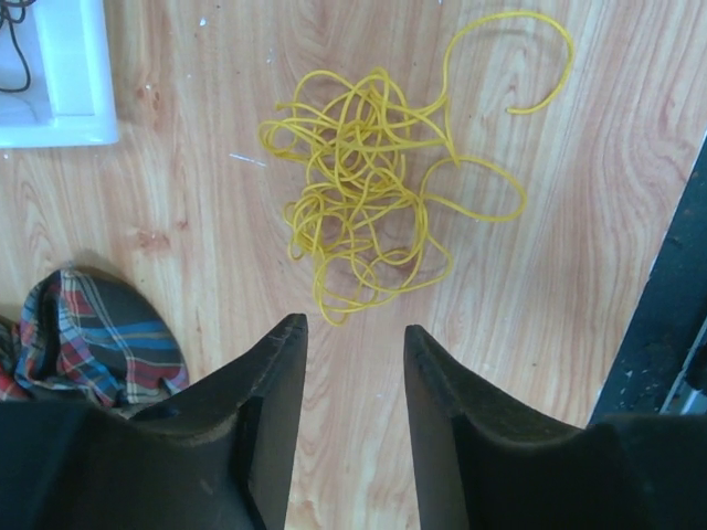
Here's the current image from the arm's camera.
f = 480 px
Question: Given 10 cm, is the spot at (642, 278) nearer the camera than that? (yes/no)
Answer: no

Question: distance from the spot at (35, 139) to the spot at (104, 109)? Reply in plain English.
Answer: It comes to 3.5 cm.

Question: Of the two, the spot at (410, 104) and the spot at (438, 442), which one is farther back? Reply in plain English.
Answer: The spot at (410, 104) is further away.

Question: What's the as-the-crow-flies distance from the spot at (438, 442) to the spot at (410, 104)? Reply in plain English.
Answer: About 17.9 cm apart.

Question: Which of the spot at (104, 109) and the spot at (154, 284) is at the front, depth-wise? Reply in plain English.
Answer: The spot at (104, 109) is the nearer one.

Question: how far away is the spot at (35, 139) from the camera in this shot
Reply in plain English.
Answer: Roughly 23.4 cm from the viewpoint.

